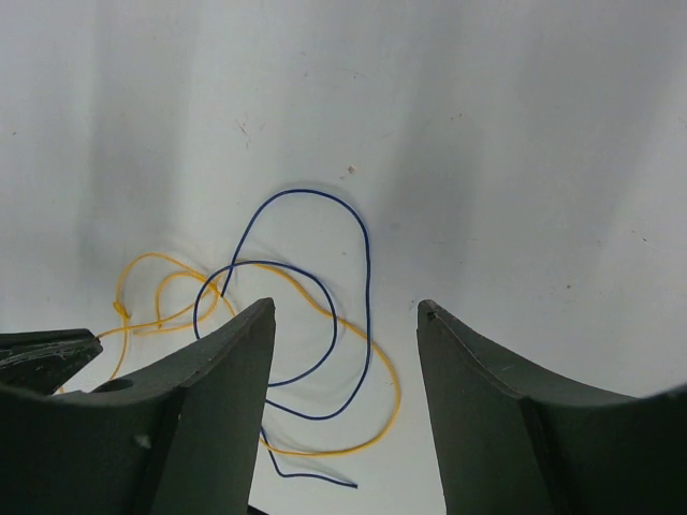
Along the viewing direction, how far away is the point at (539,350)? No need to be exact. 22 cm
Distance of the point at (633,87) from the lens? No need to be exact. 18 cm
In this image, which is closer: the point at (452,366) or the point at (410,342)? the point at (452,366)
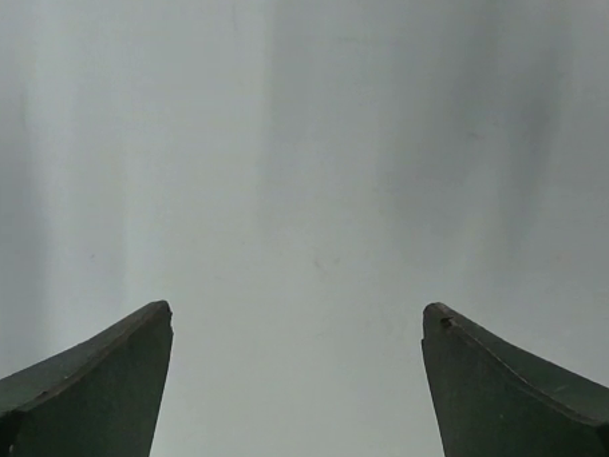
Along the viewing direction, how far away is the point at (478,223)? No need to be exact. 24 cm
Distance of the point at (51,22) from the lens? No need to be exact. 36 cm
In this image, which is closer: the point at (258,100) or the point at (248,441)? the point at (258,100)
